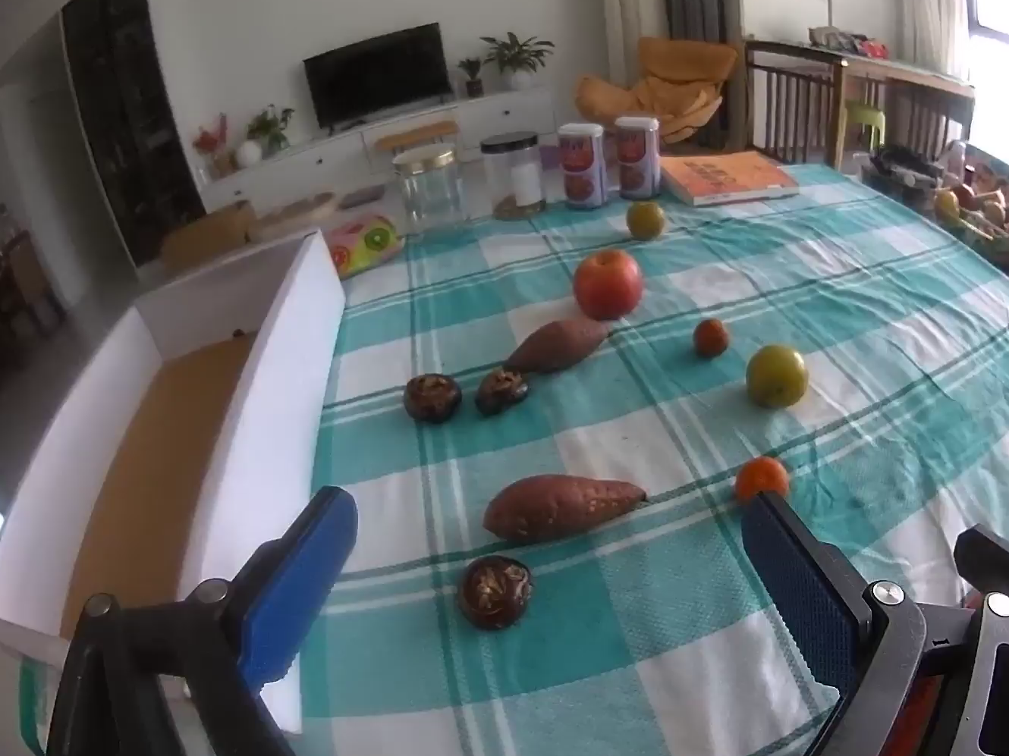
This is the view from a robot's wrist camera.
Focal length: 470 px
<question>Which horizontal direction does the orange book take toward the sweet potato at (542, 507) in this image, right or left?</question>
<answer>left</answer>
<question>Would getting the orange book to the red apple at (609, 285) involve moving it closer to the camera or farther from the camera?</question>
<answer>closer</answer>
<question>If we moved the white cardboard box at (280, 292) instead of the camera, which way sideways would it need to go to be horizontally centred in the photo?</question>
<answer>right</answer>
